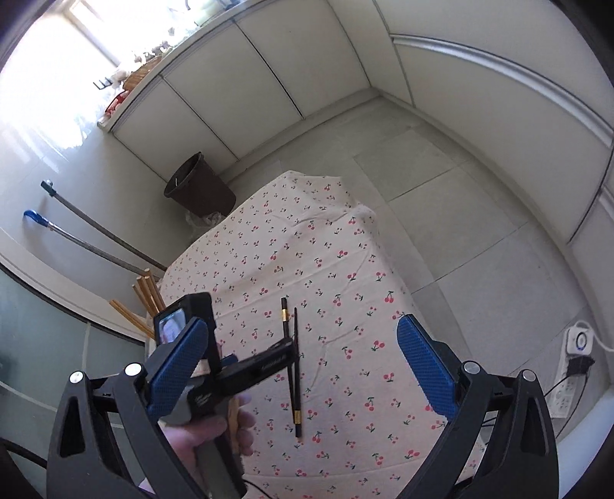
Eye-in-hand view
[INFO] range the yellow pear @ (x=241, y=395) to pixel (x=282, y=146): Not in frame.
[INFO] black chopsticks position in the image: (x=296, y=380)
